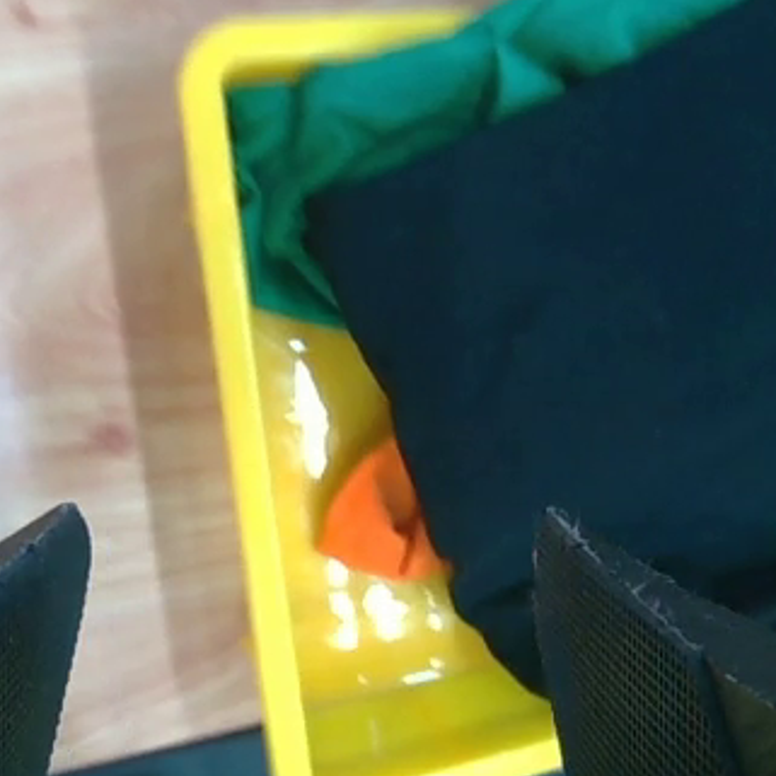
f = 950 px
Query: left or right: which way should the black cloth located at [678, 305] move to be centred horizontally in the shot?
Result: left
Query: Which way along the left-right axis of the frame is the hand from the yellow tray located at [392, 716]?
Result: left
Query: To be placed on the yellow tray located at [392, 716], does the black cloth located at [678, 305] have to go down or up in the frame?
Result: down
